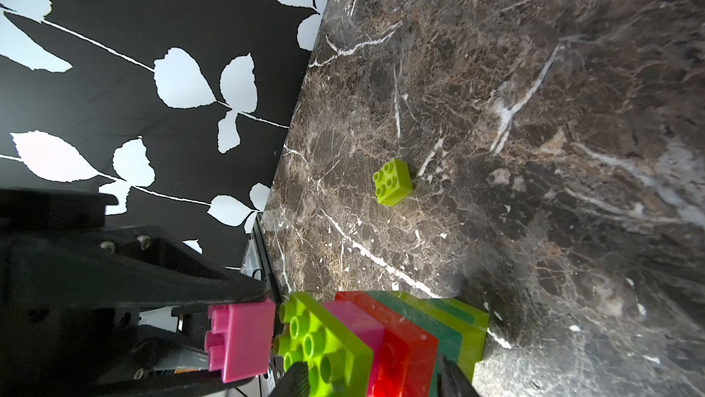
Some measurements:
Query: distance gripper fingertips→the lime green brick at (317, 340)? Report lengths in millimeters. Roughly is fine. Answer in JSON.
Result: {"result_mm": 25}
